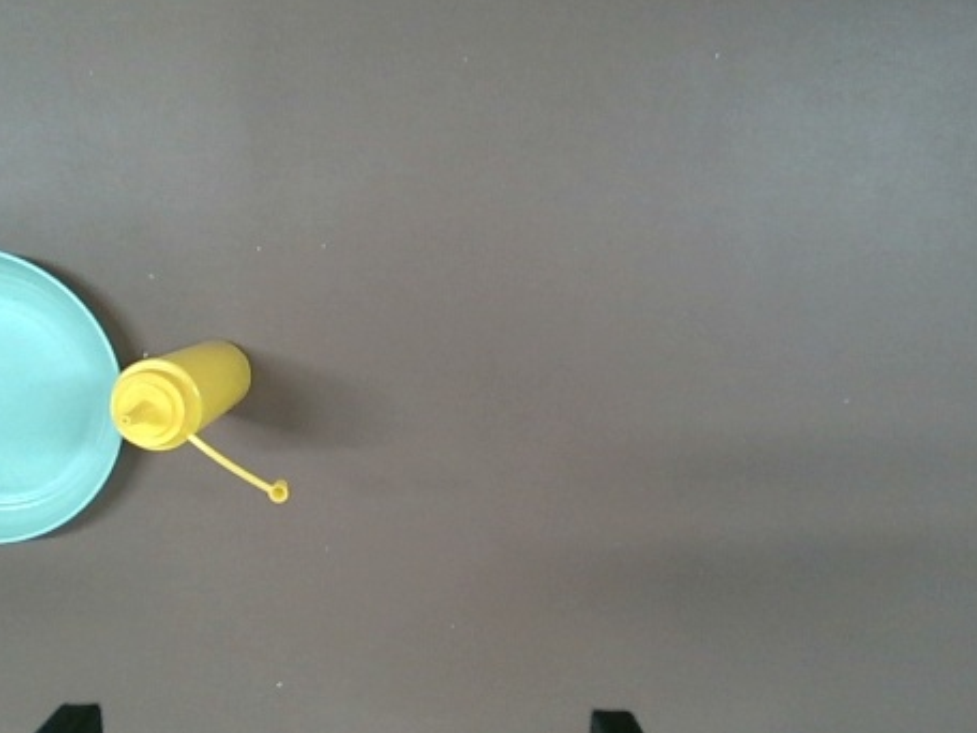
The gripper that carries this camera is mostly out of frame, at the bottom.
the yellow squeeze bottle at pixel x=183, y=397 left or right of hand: left
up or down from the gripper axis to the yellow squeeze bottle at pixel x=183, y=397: up
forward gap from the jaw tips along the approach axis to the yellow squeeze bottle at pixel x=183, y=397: 25.6 cm
